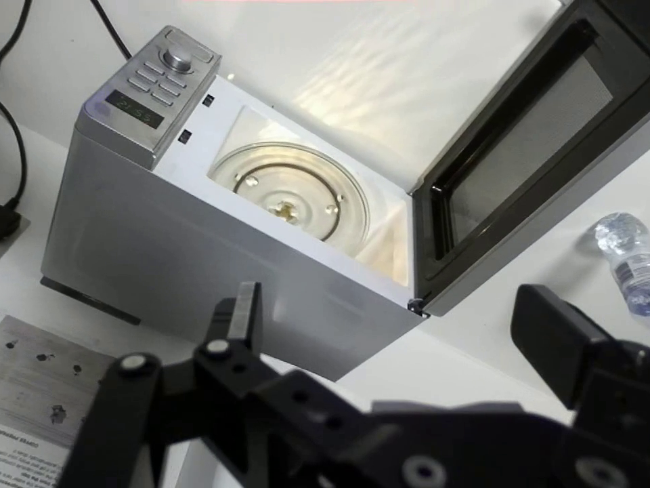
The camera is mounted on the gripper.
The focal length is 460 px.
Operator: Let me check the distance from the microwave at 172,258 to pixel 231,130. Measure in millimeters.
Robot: Estimated: 214 mm.
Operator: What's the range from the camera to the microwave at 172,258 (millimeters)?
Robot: The microwave at 172,258 sits about 536 mm away.
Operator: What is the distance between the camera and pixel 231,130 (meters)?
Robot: Pixel 231,130 sits about 0.646 m away.
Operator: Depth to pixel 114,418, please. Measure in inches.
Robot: I'd say 3.4 in.
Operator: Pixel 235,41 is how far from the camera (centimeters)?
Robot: Pixel 235,41 sits about 60.8 cm away.
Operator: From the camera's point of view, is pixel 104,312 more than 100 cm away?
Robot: No.
